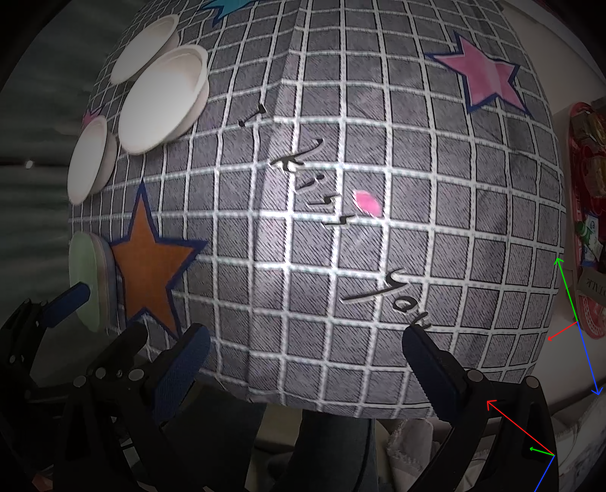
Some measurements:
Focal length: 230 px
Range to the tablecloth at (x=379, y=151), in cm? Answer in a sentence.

The depth is 16.2 centimeters.

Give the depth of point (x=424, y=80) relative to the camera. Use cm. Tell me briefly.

Somewhere near 14.4 centimeters.

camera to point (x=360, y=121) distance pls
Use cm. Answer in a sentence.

It's about 16.1 centimeters away.

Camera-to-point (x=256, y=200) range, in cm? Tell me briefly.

Depth: 18.2 centimeters.

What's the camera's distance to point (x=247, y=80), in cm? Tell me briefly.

About 17.2 centimeters.

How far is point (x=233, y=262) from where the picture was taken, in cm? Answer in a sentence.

That's 19.3 centimeters.

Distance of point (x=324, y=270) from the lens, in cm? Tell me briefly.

Estimated at 17.9 centimeters.

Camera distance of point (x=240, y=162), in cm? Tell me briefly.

18.1 centimeters from the camera.

